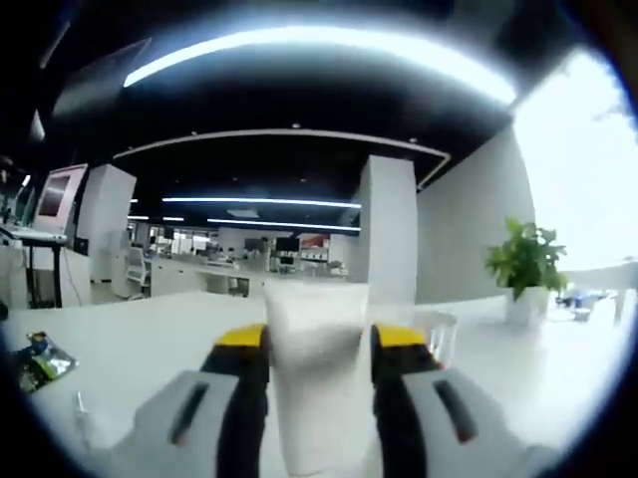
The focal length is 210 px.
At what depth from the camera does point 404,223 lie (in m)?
2.773

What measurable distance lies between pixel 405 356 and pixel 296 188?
4.468 meters

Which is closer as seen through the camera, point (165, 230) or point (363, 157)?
point (363, 157)

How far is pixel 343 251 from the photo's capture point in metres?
5.139

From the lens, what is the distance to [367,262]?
2.781m

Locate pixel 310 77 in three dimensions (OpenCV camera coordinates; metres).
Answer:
(-0.074, -1.648, 1.709)

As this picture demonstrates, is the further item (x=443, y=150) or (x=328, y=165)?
(x=328, y=165)

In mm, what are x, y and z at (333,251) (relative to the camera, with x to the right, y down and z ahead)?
(385, 362, 5127)

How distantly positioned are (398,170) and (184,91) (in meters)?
3.162

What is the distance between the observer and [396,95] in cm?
179.0

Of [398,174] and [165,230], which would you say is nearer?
[398,174]

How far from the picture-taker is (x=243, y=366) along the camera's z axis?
0.215 feet

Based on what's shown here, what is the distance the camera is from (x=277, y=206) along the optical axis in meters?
5.038

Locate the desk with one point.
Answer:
(140, 349)

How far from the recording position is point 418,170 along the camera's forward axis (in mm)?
3264

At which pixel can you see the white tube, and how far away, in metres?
(317, 384), 0.096 metres

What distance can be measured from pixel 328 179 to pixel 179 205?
4033 millimetres

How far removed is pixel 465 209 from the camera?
242.0cm

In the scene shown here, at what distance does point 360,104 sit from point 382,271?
2.123 m
